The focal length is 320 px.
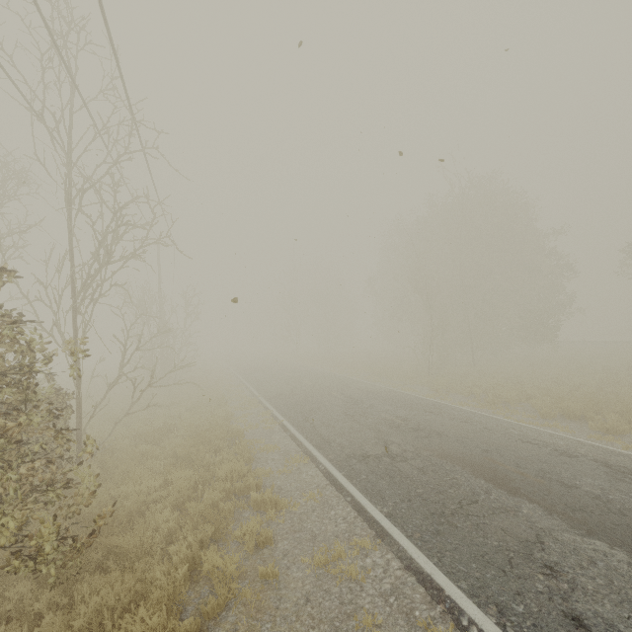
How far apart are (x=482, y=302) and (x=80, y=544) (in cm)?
2856

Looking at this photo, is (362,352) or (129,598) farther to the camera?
(362,352)

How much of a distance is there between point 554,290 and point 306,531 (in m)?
29.4

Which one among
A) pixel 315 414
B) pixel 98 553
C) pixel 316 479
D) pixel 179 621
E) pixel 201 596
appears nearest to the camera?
pixel 179 621

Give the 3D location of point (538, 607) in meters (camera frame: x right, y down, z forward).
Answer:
(2.77, 3.62, 3.92)

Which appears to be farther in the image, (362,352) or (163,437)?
(362,352)

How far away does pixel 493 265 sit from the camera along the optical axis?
90.7 ft

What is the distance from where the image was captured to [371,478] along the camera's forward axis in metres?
7.53

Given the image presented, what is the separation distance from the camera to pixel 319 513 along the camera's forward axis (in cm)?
658

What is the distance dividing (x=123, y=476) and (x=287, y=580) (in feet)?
18.8

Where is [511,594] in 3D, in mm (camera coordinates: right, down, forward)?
(2553, 3652, 4137)

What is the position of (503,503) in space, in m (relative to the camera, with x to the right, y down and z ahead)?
(3.61, 3.61, 6.09)

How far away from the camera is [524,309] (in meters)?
28.7

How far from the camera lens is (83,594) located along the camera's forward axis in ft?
15.2

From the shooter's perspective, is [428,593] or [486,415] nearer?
[428,593]

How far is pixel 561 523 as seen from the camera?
5379 mm

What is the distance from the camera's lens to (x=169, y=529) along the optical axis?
242 inches

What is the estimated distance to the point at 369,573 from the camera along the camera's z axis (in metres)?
4.88

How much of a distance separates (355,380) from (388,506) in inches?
605

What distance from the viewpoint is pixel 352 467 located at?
8195 mm

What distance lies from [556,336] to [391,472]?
23928 millimetres

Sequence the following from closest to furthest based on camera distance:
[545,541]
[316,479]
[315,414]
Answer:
1. [545,541]
2. [316,479]
3. [315,414]

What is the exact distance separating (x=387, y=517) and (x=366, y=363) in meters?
25.1
